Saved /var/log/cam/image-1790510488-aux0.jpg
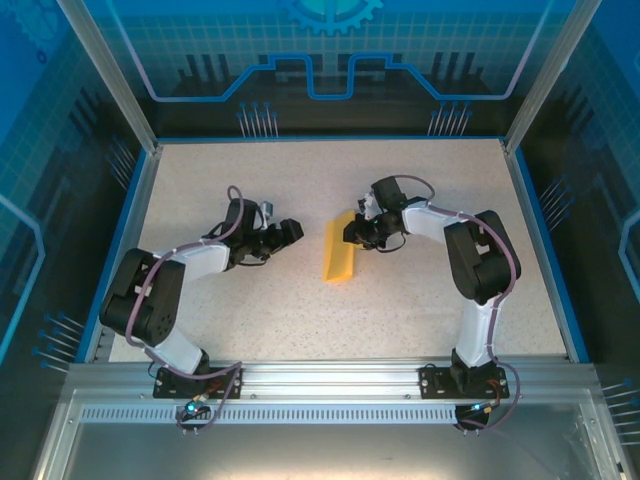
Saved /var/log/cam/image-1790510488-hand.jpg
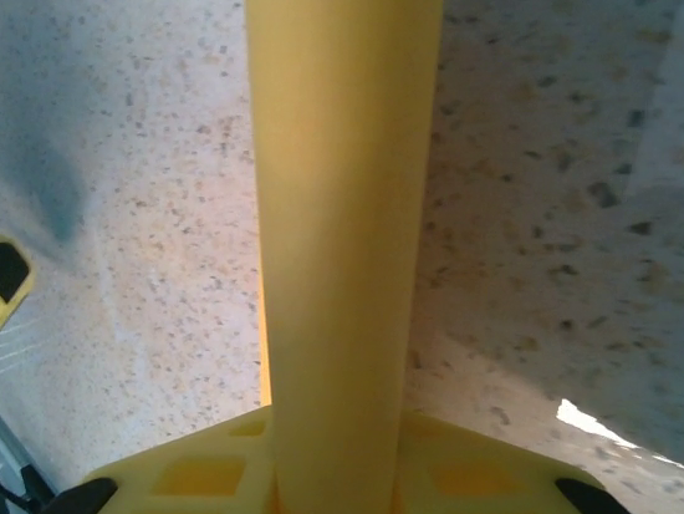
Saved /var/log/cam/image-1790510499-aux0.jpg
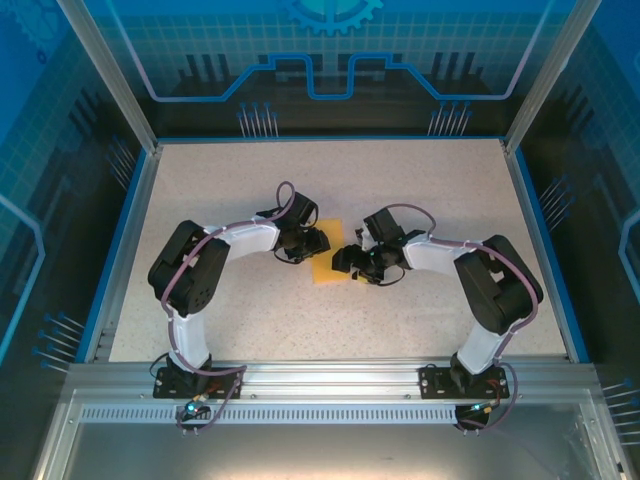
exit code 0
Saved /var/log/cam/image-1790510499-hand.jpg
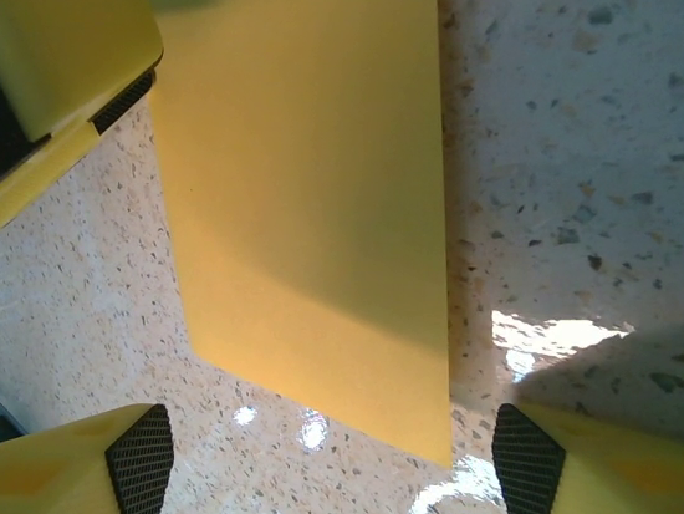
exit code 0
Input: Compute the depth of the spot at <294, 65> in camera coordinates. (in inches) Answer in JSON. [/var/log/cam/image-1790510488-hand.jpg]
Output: {"result_in": 1.5}
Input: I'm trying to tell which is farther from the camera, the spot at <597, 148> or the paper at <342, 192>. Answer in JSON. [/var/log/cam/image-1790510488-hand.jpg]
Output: {"result": "spot at <597, 148>"}
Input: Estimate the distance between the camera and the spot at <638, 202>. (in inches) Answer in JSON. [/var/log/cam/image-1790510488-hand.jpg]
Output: {"result_in": 3.1}
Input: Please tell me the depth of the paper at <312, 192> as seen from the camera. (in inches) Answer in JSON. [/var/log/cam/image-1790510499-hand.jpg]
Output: {"result_in": 4.3}
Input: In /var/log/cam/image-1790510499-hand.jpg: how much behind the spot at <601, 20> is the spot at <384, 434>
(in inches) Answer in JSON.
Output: {"result_in": 2.2}
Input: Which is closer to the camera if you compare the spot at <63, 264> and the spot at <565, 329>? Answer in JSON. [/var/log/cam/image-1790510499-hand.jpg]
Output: {"result": "spot at <565, 329>"}
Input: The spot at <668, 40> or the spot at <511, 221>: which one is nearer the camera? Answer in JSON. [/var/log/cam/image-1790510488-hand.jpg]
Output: {"result": "spot at <668, 40>"}
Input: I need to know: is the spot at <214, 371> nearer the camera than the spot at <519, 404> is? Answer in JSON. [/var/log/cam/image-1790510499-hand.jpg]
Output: {"result": false}
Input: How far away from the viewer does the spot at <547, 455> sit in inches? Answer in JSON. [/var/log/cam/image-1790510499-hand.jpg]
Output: {"result_in": 2.9}
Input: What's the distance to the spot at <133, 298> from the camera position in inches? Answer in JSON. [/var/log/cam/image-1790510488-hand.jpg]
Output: {"result_in": 8.4}
